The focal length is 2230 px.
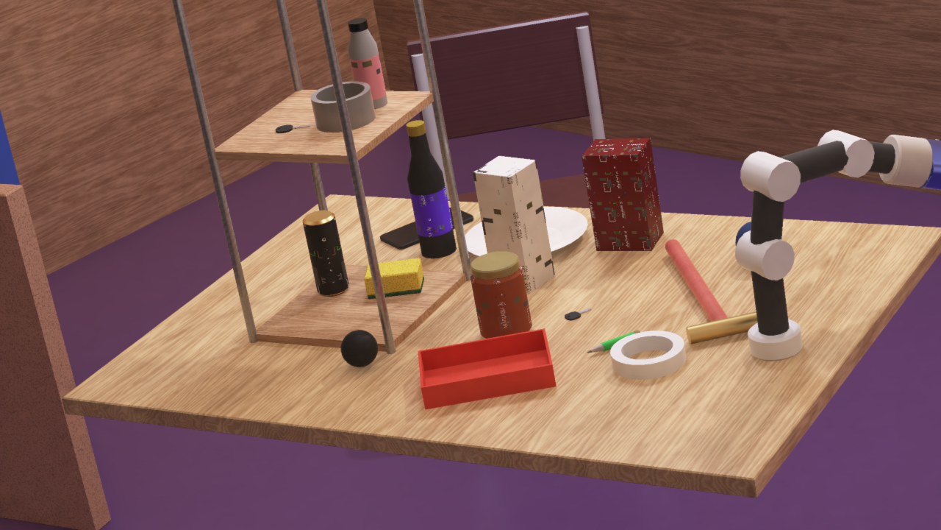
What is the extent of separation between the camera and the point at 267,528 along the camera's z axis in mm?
4881

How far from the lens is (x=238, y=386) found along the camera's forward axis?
11.193 feet

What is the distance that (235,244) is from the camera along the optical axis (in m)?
3.49

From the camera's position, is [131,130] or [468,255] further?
[131,130]

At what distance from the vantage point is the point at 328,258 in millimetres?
3602

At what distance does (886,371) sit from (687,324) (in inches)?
72.23

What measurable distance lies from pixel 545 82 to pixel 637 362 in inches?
78.61

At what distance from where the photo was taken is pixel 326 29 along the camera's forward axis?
322.0 cm

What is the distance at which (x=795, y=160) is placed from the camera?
3.15 meters

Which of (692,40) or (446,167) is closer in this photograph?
(446,167)

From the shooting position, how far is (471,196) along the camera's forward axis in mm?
5215

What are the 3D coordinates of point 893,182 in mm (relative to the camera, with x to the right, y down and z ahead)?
(625, -122, 3299)

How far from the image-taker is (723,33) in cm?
622.8

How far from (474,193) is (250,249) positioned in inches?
52.16

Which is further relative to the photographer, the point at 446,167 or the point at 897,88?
the point at 897,88

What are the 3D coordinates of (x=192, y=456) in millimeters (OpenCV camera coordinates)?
(-656, 449, 5261)

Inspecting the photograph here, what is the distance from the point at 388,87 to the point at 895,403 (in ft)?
9.29

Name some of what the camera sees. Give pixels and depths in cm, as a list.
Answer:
- ball (359, 348): 336.9 cm
- key (288, 128): 345.7 cm
